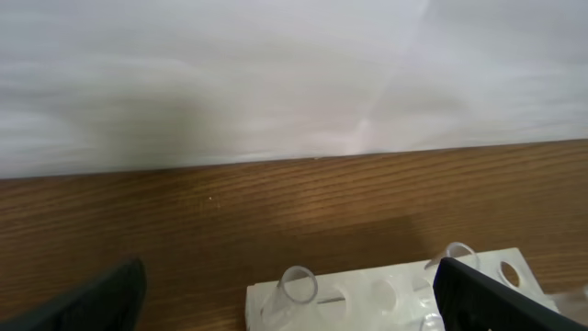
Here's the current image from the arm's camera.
**Could you work out the distance between the point at (186, 181) and the white back wall seen at (157, 130) in centimeters?**
6.0 cm

**Could you work out the distance between the point at (552, 142) and the point at (286, 145) in centimeters?**
36.9 cm

**Could you work out the distance between the point at (169, 188) and the point at (15, 257) in centimeters?**
12.7 cm

**Could you work out the distance between the point at (536, 106) and the point at (576, 130) in centimeters?**
12.1 cm

